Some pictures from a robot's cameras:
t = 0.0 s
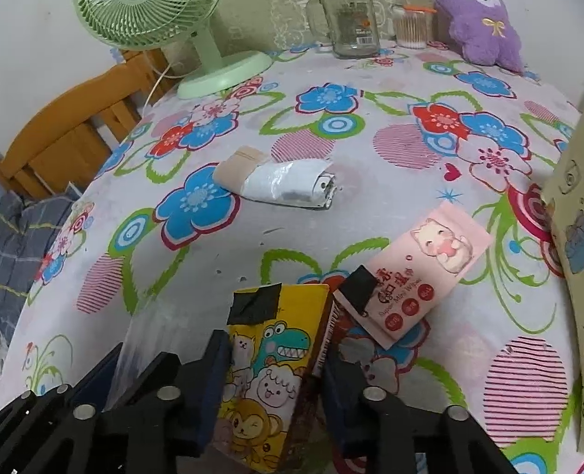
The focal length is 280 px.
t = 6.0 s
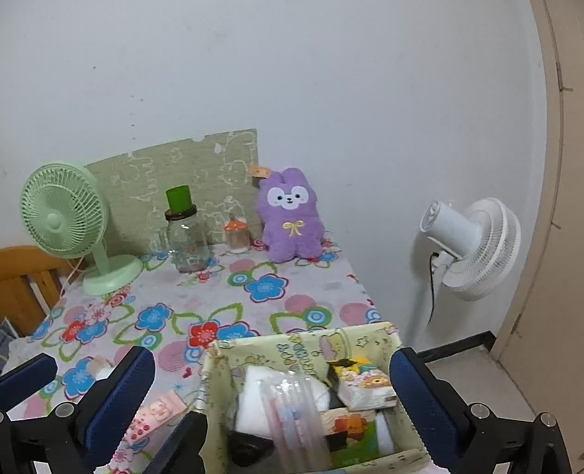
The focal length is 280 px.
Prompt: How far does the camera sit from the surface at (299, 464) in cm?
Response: 18.3 cm.

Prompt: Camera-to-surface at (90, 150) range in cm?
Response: 57.5 cm.

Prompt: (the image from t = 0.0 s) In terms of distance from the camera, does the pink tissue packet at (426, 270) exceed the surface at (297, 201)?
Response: Nope.

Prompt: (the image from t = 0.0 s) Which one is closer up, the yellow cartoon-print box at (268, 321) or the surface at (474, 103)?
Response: The yellow cartoon-print box at (268, 321).

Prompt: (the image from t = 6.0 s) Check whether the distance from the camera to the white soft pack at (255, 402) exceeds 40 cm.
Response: Nope.

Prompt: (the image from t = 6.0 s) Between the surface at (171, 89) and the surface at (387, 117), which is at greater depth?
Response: The surface at (387, 117).

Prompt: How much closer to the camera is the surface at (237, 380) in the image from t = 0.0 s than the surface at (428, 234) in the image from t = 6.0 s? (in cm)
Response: 55.9 cm.

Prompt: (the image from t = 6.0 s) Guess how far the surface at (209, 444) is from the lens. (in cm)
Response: 17.7 cm.

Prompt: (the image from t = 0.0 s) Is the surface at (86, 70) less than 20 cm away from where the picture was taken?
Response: Nope.

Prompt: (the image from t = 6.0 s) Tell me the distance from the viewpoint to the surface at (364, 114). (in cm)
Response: 65.5 cm.

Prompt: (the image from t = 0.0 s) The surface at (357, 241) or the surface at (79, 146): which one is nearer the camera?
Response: The surface at (357, 241).

